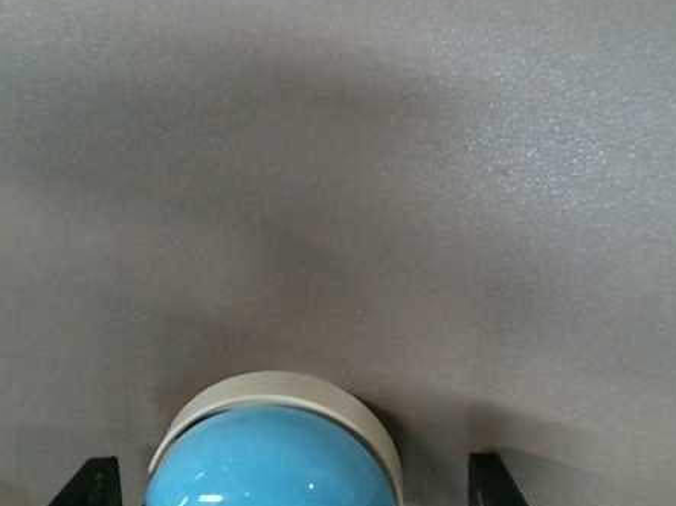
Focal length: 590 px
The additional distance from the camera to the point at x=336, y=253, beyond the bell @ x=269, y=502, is 2.1 cm.
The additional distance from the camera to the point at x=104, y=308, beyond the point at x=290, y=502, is 2.9 cm.
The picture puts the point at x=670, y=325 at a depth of 13.8 cm.
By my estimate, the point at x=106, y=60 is 13.5 cm from the camera.
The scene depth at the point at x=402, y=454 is 15.0 cm.
